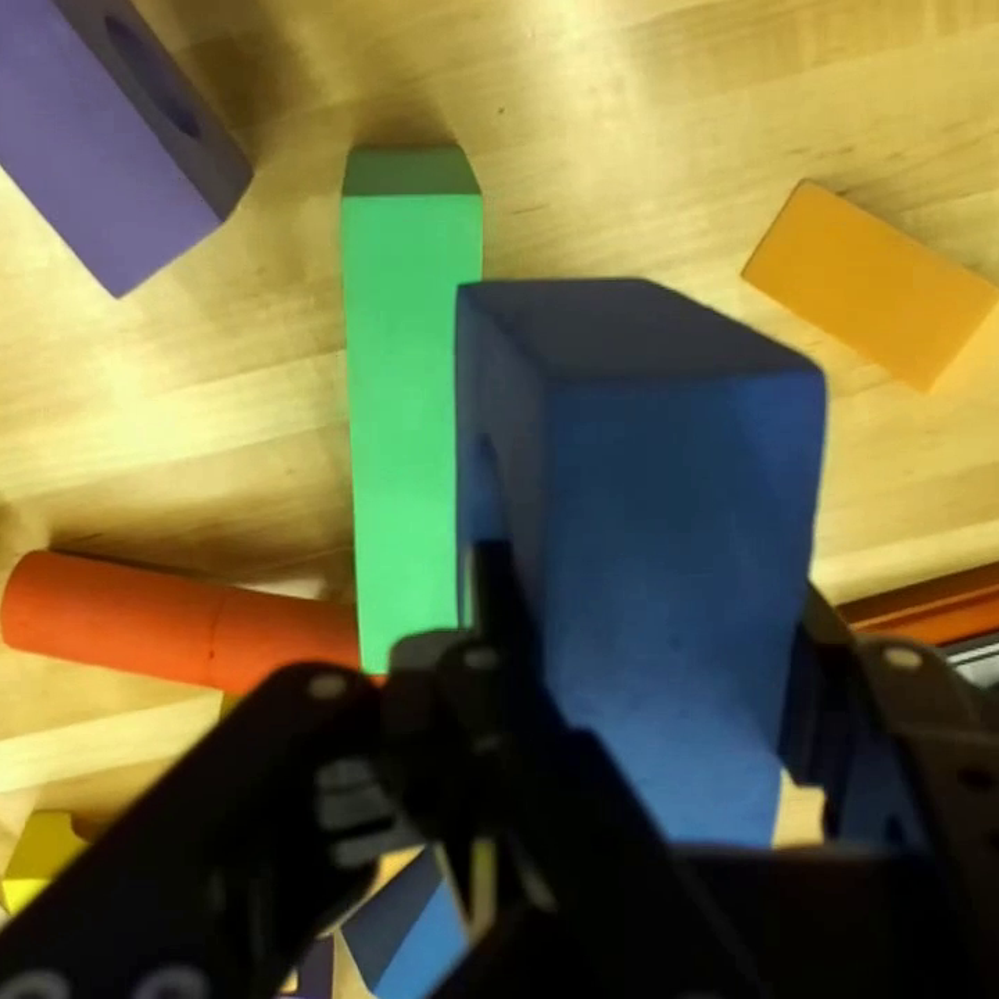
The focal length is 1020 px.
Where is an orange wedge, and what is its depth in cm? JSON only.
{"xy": [869, 286], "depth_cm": 32.4}
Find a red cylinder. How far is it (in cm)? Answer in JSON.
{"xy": [169, 618], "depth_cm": 35.5}
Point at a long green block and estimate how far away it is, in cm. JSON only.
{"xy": [410, 404], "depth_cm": 28.5}
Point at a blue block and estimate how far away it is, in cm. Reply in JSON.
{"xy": [676, 527], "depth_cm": 13.2}
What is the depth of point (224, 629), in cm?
35.4
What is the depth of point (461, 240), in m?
0.264
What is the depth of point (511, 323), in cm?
15.9
